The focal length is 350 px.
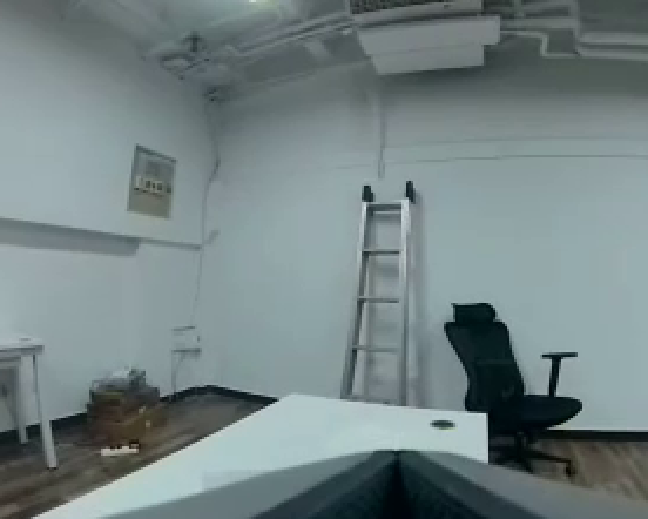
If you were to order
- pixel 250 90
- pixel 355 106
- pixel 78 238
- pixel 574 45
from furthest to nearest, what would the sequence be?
pixel 250 90 > pixel 355 106 > pixel 78 238 > pixel 574 45

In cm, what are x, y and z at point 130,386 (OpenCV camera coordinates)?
(-127.4, 79.1, 215.5)

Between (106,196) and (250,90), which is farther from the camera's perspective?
(250,90)

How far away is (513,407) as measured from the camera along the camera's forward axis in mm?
1528

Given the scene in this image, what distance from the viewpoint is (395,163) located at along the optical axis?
8.037 feet

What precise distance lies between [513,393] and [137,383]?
2.38m

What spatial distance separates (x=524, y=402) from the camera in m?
1.56

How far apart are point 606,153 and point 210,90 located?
10.372 ft

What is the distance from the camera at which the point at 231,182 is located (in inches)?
118.05

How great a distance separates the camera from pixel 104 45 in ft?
7.02

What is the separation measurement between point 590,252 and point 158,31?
3.19 meters

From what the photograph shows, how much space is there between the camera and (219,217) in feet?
9.86

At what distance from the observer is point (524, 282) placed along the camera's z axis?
2.01m

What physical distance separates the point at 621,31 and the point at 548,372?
2244mm

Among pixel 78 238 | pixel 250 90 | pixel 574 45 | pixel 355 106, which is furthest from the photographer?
pixel 250 90

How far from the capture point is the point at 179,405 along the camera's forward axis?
2.62 m

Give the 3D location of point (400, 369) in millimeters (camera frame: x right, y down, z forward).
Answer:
(452, 675, 2066)

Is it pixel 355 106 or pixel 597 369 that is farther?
pixel 355 106

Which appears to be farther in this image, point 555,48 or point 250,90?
point 250,90

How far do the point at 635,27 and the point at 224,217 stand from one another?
3282 millimetres

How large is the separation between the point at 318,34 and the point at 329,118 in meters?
0.63

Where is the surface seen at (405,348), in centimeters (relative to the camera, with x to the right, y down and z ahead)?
(48.3, 54.5, 208.0)

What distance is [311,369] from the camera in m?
2.56
